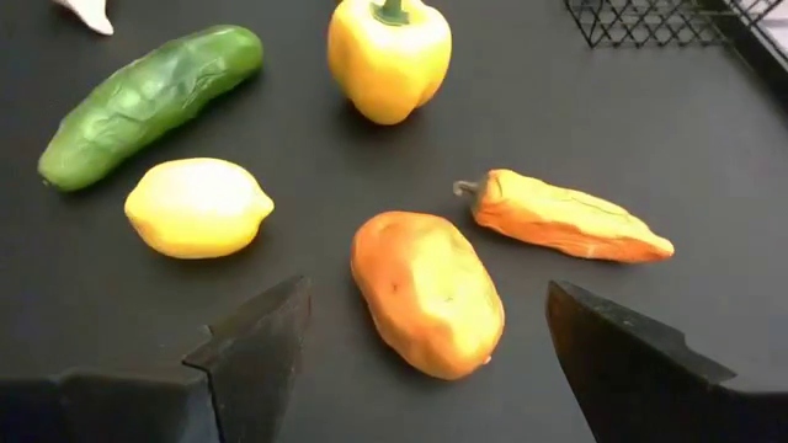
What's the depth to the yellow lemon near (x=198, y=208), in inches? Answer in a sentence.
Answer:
The yellow lemon near (x=198, y=208) has a depth from the camera of 7.7 in.
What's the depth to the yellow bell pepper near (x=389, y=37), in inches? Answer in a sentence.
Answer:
The yellow bell pepper near (x=389, y=37) has a depth from the camera of 9.2 in.
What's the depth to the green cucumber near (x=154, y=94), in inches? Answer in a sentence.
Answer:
The green cucumber near (x=154, y=94) has a depth from the camera of 9.5 in.
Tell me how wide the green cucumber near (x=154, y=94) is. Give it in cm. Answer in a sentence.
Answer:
A gripper closing on the green cucumber near (x=154, y=94) needs an opening of about 4.4 cm.
